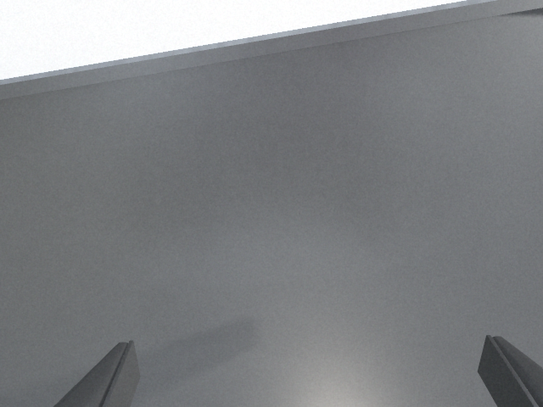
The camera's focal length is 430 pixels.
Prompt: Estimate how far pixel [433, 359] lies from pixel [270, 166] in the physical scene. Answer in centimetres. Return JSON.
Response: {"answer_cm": 10.9}

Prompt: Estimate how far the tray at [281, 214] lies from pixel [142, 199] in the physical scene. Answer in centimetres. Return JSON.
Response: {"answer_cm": 4.6}

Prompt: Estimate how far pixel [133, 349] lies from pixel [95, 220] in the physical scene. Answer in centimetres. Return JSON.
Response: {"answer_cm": 4.8}

